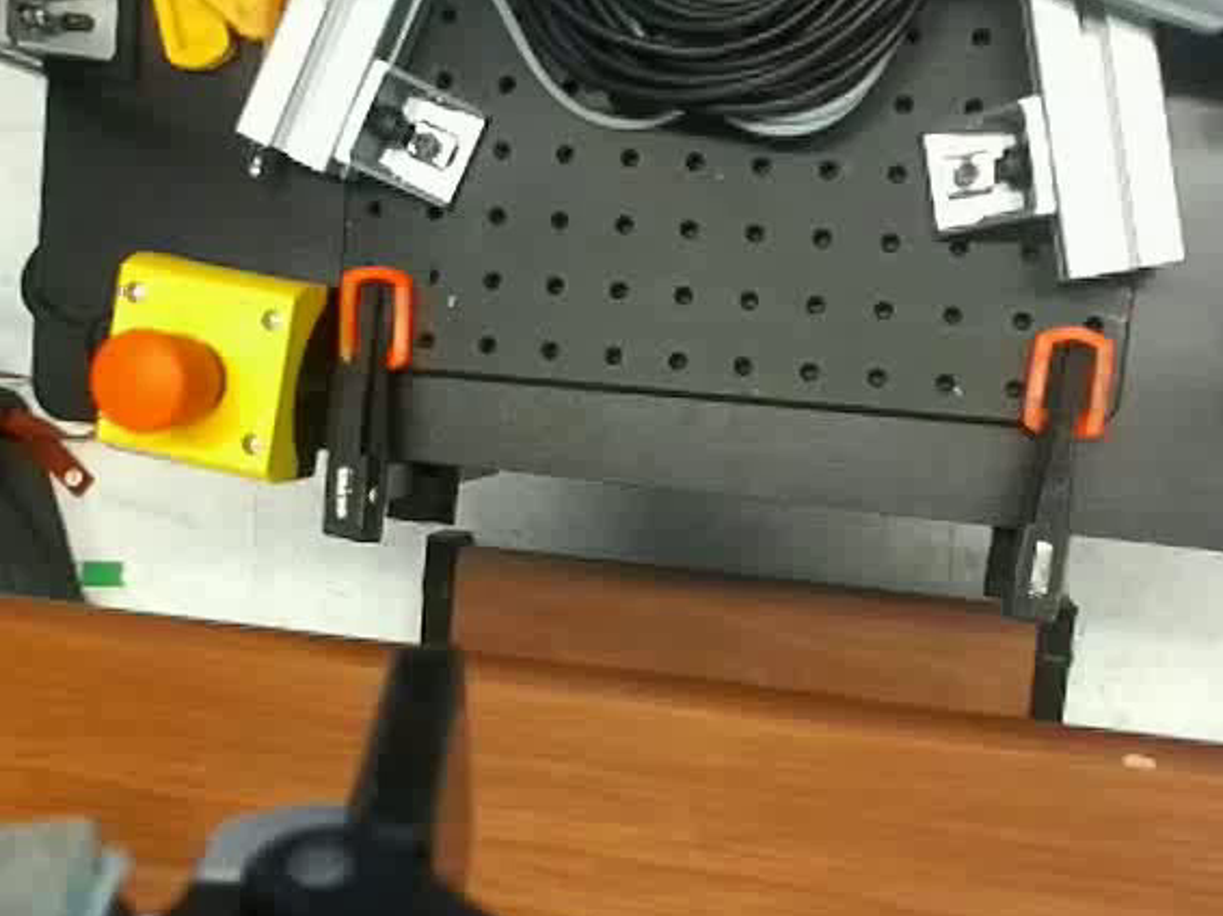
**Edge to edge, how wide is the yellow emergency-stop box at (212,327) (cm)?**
roughly 7.4 centimeters

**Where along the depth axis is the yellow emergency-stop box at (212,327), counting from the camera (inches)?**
roughly 23.8 inches

